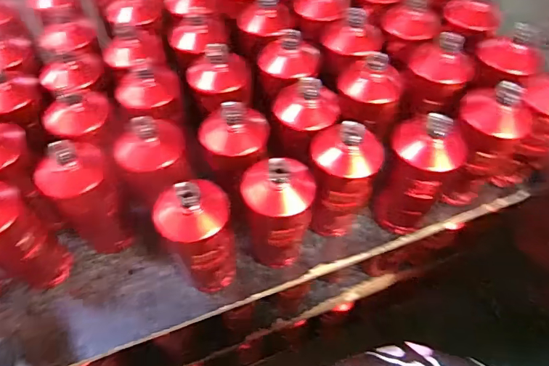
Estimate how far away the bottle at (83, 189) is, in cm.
60.4
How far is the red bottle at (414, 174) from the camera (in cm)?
59.9
